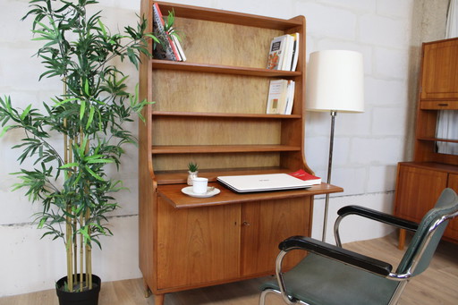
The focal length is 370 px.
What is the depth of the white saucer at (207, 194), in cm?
182.0
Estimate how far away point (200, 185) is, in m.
1.788
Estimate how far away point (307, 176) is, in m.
2.125
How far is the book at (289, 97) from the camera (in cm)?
239.6
